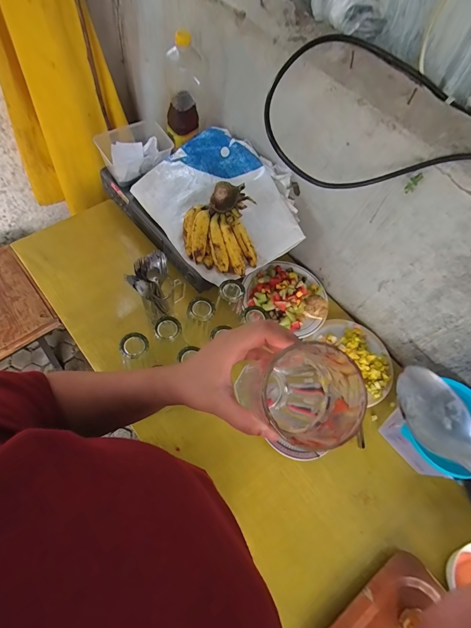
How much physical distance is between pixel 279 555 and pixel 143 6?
4.339 ft

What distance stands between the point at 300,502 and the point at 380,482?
18.8 cm

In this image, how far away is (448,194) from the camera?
54.5 cm

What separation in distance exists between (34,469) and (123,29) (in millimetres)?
1214

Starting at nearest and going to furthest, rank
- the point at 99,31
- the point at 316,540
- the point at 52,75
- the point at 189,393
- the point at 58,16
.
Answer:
the point at 189,393
the point at 316,540
the point at 58,16
the point at 52,75
the point at 99,31

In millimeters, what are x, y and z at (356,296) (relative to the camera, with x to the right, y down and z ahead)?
(294, -34, 813)

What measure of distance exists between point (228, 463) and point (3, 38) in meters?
1.066

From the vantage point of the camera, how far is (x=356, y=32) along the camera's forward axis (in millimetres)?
573

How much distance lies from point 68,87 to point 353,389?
1.049 metres

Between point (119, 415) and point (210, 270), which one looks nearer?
point (119, 415)

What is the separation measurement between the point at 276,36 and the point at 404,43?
0.215 meters

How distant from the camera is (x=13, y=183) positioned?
1.031 meters

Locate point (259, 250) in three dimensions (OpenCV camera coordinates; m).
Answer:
(0.050, -0.144, 0.761)

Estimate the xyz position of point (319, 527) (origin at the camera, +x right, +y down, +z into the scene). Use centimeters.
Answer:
(16.5, 43.1, 59.1)

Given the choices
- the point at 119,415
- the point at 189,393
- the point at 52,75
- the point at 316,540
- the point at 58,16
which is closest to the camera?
the point at 189,393

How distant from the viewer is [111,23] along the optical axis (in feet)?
3.036

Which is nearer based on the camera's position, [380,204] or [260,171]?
[380,204]

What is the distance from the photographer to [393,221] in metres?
0.642

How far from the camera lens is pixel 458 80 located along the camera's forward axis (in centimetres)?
56.4

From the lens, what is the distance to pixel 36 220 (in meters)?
1.188

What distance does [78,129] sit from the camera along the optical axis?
37.24 inches

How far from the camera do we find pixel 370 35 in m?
0.579

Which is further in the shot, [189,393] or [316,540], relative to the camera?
[316,540]
